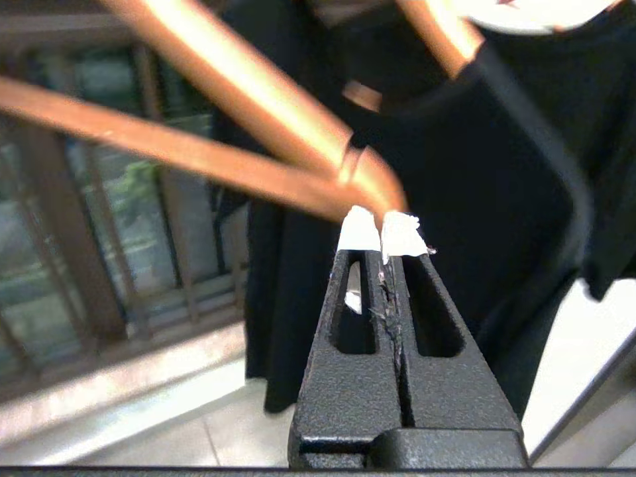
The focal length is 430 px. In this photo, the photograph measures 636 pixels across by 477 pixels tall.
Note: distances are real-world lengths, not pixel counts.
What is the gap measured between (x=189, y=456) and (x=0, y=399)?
494mm

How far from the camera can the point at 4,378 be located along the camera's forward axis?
106.5 cm

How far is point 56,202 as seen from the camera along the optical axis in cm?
85.3

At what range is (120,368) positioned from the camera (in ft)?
3.756

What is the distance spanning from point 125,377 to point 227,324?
0.953ft

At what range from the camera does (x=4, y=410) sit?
105.6 centimetres

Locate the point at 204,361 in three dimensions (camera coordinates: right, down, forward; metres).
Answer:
(-0.309, 0.338, 1.183)

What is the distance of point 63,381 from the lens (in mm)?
1110

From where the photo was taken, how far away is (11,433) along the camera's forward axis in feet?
3.387

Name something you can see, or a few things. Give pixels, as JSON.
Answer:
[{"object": "brown wooden hanger", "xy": [248, 165]}, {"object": "large black garment", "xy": [512, 199]}]

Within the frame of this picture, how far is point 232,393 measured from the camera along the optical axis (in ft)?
4.381

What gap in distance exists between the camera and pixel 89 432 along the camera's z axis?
46.94 inches

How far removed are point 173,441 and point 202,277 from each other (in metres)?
0.513

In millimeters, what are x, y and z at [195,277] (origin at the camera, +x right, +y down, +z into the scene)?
(-325, 104, 1155)
